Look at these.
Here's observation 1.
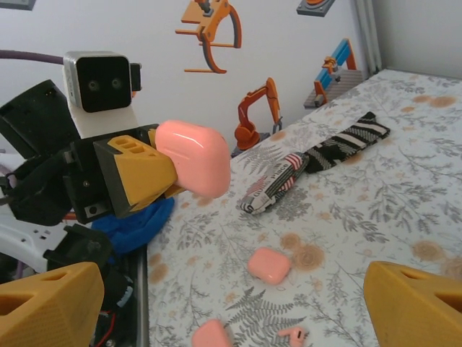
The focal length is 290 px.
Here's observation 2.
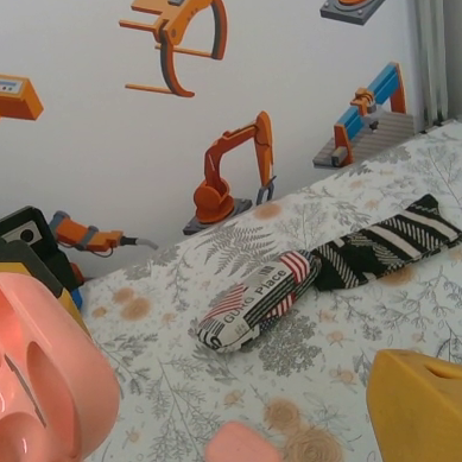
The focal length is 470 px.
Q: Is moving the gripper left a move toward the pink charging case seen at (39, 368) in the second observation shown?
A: Yes
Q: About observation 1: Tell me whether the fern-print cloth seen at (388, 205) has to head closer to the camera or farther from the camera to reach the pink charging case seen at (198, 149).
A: closer
